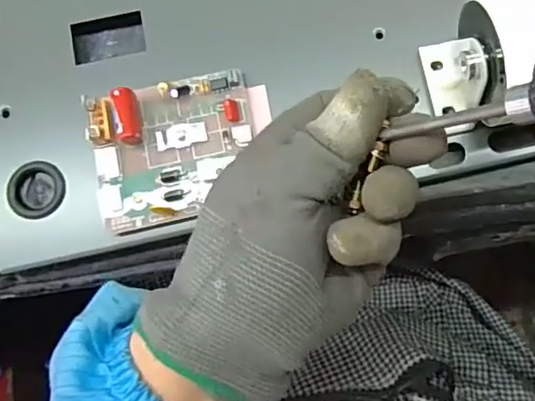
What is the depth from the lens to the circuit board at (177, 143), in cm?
29.6
